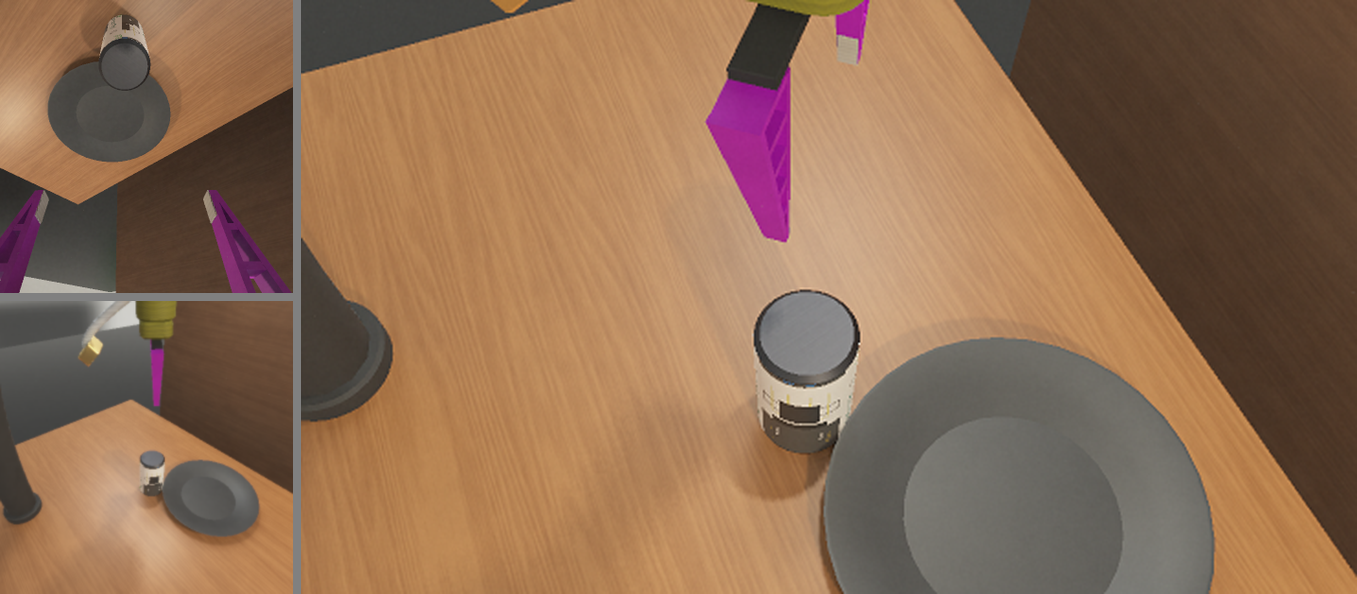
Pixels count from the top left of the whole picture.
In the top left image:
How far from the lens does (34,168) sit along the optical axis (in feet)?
1.794

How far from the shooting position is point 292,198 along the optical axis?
52.4 centimetres

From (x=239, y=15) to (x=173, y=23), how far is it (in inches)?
4.12

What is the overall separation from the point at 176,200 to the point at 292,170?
34.3 cm

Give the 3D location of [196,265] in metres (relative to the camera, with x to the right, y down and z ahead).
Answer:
(0.134, 0.330, 0.563)

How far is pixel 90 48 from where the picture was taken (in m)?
0.348

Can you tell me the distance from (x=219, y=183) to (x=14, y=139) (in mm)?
600

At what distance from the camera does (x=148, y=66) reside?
0.846ft

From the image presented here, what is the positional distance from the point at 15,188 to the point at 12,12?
6.108ft

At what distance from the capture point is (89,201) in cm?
200.0

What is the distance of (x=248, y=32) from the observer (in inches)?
14.24

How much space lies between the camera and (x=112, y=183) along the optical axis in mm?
623

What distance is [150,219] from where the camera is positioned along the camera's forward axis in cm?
73.9

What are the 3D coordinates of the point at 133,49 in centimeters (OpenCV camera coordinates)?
(-1.8, -11.4, 24.2)
